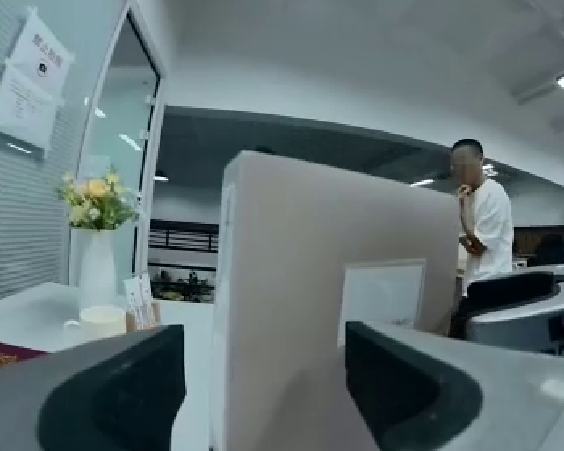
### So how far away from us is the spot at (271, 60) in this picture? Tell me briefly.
Maybe 2.2m.

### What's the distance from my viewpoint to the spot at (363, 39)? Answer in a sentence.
That's 2.4m.

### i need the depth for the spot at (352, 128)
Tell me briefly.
Around 2.4m.

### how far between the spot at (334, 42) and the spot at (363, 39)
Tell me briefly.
Looks like 0.4m.

